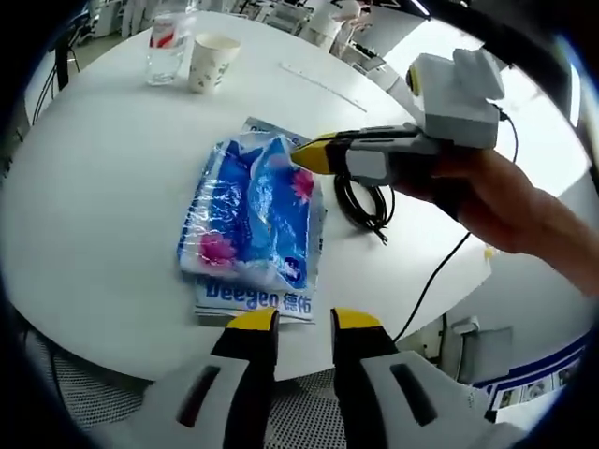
3D distance between the blue tissue pack at pixel x=248, y=215 and pixel x=380, y=104 ... 794 mm
3D distance between pixel x=306, y=135 and pixel x=289, y=246 ... 199 mm
3D distance between pixel x=344, y=152 and pixel x=160, y=281 ... 176 mm
3D distance between pixel x=411, y=68 and pixel x=155, y=257 ... 242 mm
the blue tissue pack at pixel x=248, y=215 distance to camera ... 149 mm
viewer distance to pixel x=380, y=104 ... 667 mm
